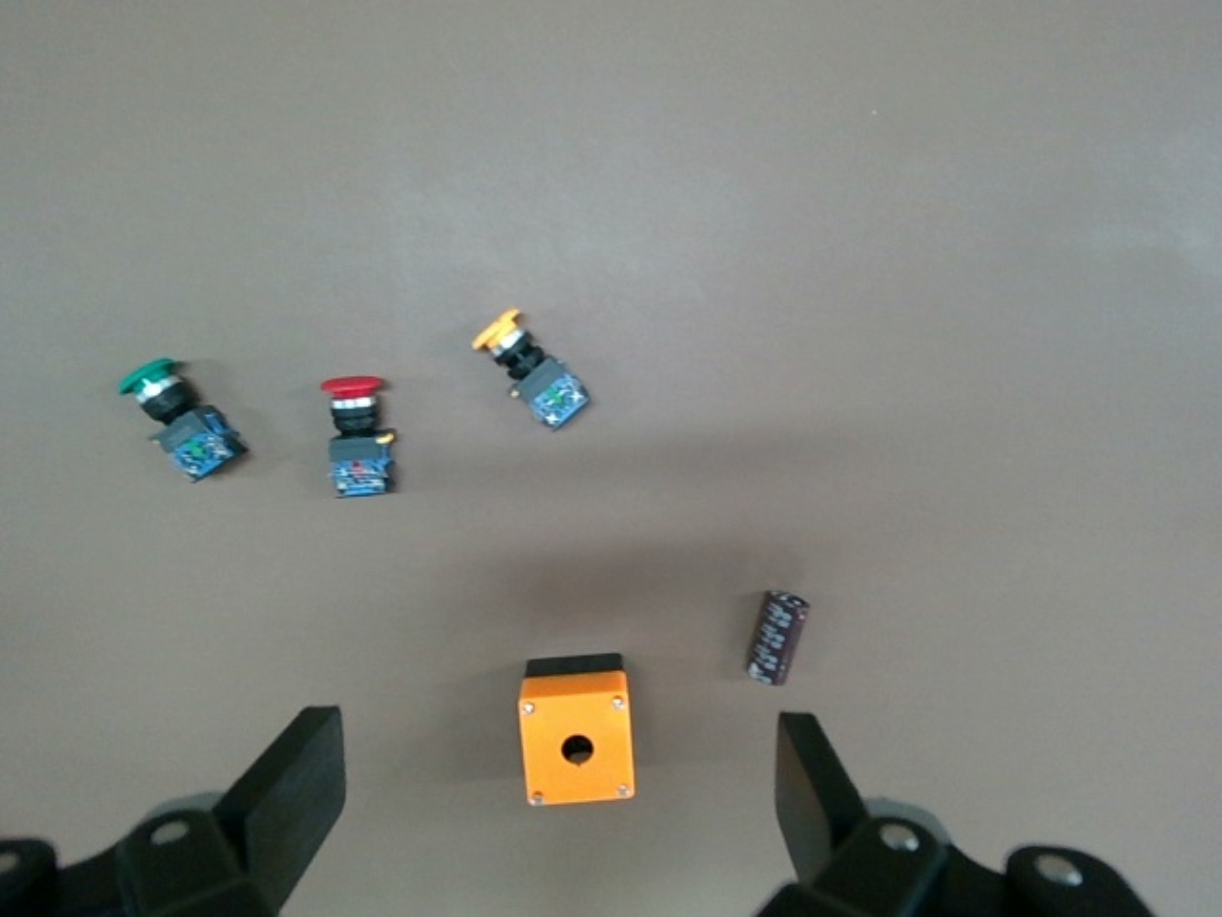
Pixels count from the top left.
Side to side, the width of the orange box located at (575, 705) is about 71 millimetres.
